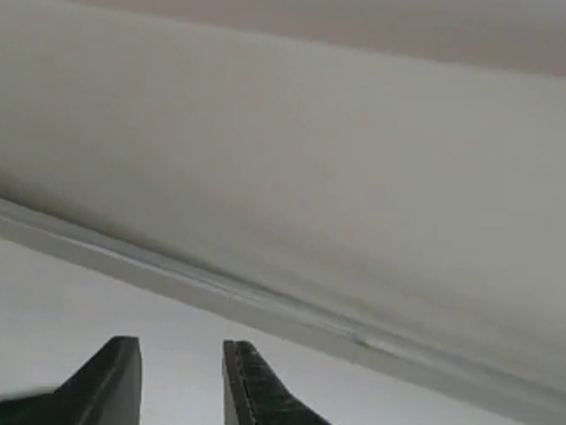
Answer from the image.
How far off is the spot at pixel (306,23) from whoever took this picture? Approximately 391 millimetres
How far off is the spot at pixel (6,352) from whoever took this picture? Approximately 424 millimetres
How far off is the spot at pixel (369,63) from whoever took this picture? Approximately 391 millimetres
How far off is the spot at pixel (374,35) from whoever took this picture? Approximately 388 millimetres
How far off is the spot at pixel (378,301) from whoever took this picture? Approximately 531 millimetres
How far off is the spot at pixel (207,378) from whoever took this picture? Approximately 463 millimetres
